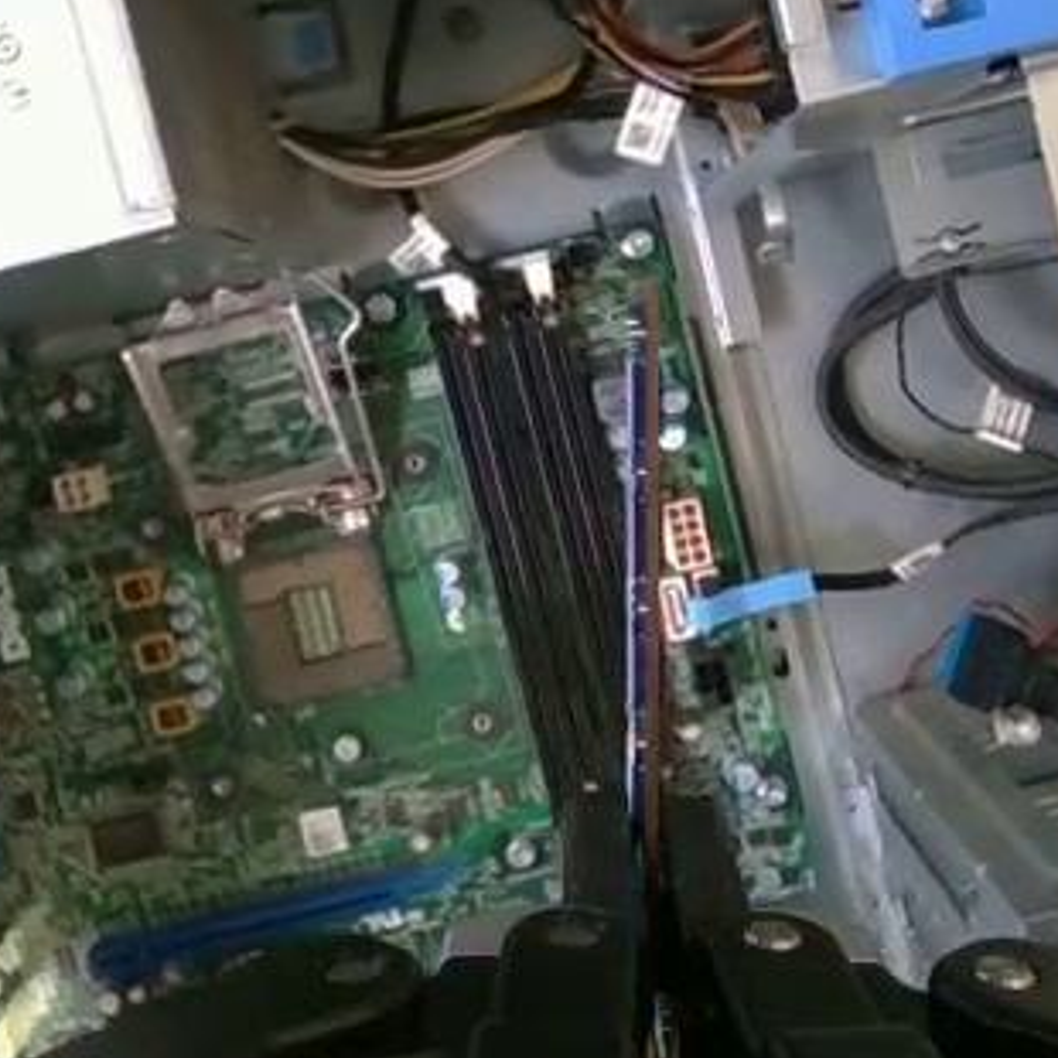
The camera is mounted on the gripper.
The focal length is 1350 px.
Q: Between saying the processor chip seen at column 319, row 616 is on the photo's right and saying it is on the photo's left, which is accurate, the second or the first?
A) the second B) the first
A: A
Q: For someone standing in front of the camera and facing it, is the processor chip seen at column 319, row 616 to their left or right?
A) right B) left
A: A
